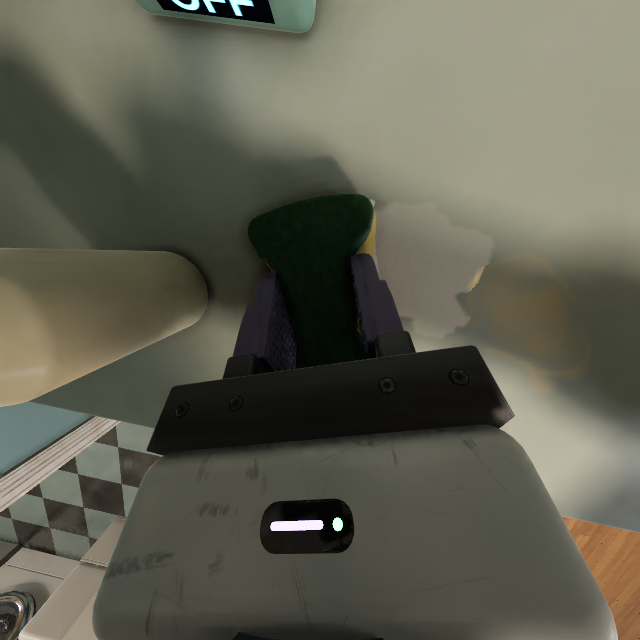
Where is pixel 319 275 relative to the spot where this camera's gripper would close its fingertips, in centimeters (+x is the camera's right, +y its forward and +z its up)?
(-0.1, -1.5, 0.5)

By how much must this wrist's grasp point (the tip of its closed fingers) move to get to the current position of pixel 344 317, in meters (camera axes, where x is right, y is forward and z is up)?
(0.012, -0.011, -0.015)

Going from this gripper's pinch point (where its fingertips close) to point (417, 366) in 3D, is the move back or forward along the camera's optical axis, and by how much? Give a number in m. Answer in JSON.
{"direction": "back", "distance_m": 0.068}

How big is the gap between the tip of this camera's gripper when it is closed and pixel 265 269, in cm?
4.3

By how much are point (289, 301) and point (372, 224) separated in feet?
0.183

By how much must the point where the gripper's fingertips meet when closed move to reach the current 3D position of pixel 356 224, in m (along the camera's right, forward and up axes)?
(0.016, -0.025, 0.027)

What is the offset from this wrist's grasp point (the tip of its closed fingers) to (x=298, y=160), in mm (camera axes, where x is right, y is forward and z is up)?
(-13, 0, 73)

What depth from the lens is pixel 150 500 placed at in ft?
0.181

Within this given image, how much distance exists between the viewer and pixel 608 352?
0.143m

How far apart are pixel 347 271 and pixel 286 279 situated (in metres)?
0.031

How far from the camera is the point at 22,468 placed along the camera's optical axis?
0.641 meters

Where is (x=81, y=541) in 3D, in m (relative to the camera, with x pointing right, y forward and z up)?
(-1.751, 1.696, -1.626)

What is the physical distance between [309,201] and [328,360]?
0.080m

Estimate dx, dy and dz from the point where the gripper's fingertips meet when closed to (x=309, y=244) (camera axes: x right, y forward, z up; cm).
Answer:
(-0.5, -1.8, 2.0)

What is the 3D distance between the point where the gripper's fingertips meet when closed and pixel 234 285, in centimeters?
6.2

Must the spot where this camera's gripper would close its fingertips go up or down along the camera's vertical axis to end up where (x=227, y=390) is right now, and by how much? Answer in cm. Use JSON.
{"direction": "down", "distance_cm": 3.8}

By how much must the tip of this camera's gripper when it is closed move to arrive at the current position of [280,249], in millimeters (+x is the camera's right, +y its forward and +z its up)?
(-20, -16, 18)

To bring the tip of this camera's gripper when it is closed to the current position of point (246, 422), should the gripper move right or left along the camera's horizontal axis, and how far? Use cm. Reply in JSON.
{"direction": "left", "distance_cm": 2.0}

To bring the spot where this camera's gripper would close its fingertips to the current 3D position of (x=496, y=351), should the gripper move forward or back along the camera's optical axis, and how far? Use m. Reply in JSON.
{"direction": "forward", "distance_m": 0.018}

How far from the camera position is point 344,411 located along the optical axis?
2.33 inches
